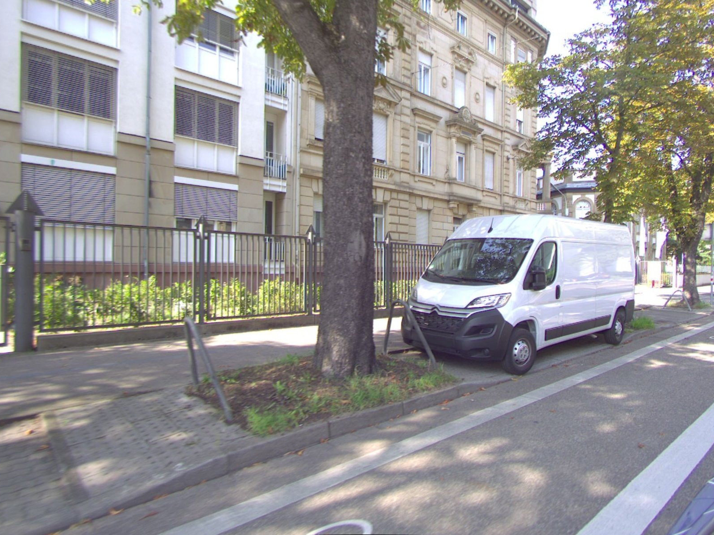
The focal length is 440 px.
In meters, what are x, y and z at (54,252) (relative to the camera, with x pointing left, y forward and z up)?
(8.01, 11.92, 0.39)

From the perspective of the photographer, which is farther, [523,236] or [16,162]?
[16,162]

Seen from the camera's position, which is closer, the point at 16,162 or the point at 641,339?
the point at 641,339

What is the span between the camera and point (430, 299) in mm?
6897

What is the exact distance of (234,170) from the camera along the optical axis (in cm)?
1538

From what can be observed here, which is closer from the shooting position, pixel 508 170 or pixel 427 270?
pixel 427 270

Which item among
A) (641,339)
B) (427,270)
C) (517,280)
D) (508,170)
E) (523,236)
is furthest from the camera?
(508,170)

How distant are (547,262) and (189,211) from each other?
1110 cm

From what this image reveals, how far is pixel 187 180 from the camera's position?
14161 millimetres

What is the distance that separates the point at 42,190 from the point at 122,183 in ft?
6.25

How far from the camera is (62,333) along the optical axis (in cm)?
714

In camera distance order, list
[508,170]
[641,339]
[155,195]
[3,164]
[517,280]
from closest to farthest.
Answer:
[517,280] < [641,339] < [3,164] < [155,195] < [508,170]

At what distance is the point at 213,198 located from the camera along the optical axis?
14.8 metres

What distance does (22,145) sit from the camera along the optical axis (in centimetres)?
1140

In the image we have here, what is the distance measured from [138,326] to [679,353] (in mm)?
9719

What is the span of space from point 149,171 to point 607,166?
42.3 ft

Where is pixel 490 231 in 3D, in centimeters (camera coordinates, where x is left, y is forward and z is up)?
(-230, 754, 60)

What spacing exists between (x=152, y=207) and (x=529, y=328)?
11446 millimetres

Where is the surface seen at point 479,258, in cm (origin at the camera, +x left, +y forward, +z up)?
(-241, 865, 17)

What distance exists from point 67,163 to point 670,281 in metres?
36.8

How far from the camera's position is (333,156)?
5.10 metres

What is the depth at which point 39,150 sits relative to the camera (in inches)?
458

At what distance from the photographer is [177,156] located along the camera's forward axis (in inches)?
557
